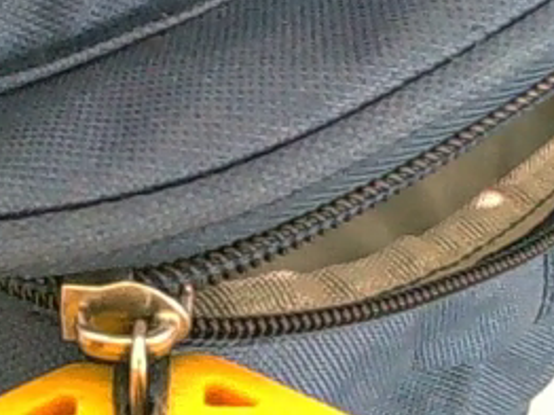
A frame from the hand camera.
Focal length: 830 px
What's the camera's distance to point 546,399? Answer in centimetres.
About 34.9 cm.
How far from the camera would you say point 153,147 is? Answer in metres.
About 0.087 m.
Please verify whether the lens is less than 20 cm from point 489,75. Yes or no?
Yes.
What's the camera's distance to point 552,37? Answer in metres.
About 0.094 m.
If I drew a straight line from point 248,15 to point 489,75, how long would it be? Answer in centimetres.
About 2.7 cm.
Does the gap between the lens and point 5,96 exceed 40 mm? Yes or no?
Yes.
